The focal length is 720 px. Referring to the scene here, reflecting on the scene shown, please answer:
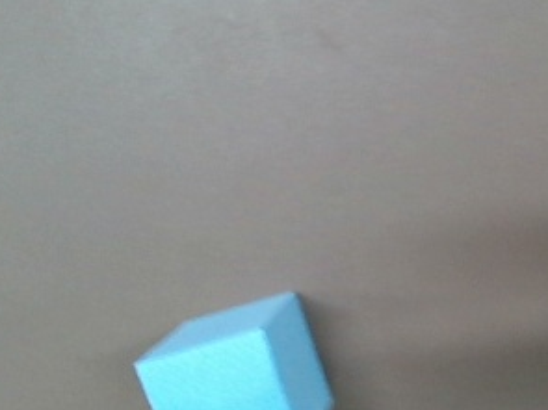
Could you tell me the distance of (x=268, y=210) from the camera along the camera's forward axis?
351mm

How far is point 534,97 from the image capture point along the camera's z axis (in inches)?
12.44

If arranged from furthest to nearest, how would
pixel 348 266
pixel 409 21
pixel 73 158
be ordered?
pixel 73 158 > pixel 348 266 > pixel 409 21

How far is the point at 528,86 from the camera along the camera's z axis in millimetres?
316

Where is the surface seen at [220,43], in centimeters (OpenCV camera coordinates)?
(-2.4, -7.6, 34.5)

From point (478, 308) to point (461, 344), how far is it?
19 millimetres

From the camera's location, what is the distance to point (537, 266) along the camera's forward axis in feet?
1.069

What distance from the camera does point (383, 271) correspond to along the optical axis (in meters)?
0.343

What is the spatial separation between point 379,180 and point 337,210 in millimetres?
25

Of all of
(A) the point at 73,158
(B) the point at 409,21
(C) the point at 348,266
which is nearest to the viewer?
(B) the point at 409,21

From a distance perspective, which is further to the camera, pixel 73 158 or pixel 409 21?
pixel 73 158

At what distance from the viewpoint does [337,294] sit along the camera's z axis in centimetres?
35.0

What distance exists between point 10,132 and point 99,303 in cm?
9.4

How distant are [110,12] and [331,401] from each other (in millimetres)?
215

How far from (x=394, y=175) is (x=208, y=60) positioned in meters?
0.103

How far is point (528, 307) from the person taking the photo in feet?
1.081

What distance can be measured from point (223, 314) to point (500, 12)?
194mm

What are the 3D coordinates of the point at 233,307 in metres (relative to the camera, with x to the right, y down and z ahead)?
(-0.019, 0.050, 0.362)

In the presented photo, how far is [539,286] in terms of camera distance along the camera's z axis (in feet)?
1.073

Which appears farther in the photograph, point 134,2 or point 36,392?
point 36,392

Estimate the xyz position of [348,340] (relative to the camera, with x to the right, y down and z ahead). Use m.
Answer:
(0.037, 0.066, 0.351)

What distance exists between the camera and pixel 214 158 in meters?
0.354

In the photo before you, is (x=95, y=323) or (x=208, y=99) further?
(x=95, y=323)
